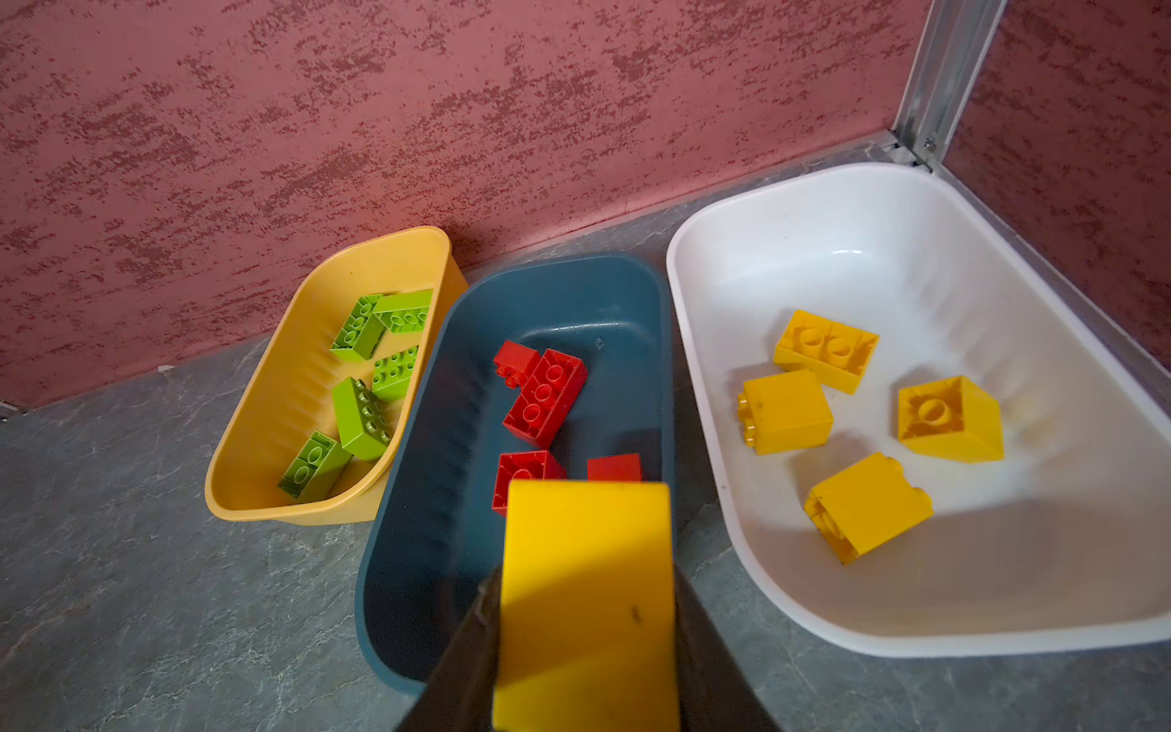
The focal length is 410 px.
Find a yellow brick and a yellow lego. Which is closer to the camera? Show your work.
Yellow brick: at (587, 583), depth ≈ 7.8 cm
Yellow lego: at (863, 504), depth ≈ 19.3 cm
Compare the depths: 7.8 < 19.3
Closer to the camera: yellow brick
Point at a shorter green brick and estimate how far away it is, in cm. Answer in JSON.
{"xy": [311, 476], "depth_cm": 32.0}
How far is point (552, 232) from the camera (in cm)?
45.0
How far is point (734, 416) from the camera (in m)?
0.265
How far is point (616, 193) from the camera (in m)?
0.421
